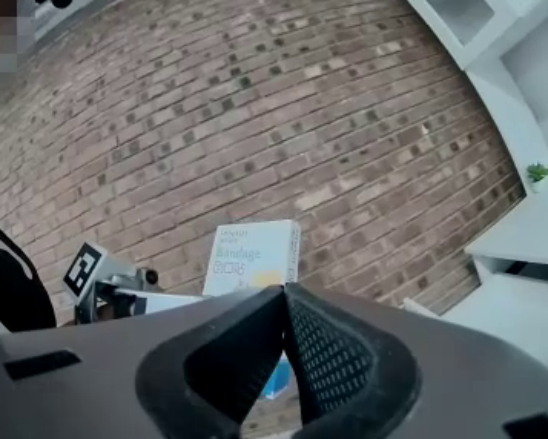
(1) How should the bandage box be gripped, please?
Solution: Gently by its sides, without crushing it.
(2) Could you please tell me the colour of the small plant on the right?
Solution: The small plant is green.
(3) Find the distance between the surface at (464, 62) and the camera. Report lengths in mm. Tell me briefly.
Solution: Looks like 532 millimeters.
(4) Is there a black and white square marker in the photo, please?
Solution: Yes, there is a black and white square marker on the left.
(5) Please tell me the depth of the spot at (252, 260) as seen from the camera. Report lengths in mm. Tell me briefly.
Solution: About 206 millimeters.
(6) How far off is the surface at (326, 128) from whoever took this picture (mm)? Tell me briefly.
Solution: 706 millimeters, roughly.
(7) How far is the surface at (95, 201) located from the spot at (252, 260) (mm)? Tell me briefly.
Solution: It's about 824 millimeters.
